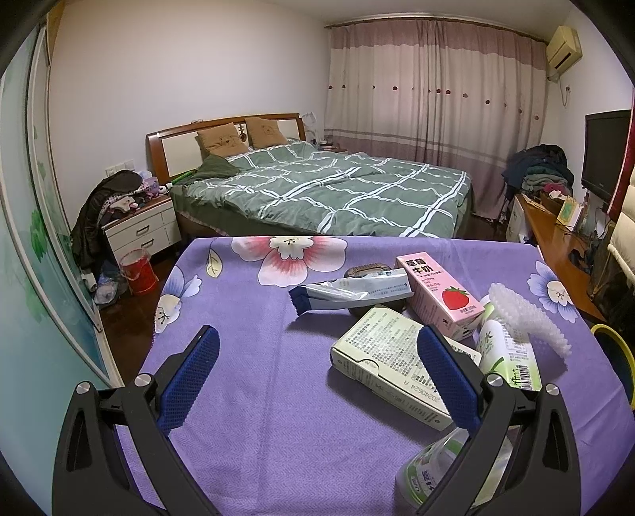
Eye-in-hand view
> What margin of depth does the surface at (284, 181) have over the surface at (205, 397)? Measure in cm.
118.9 centimetres
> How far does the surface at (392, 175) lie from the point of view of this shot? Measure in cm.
154.1 centimetres
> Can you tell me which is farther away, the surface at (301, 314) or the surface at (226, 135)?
The surface at (226, 135)
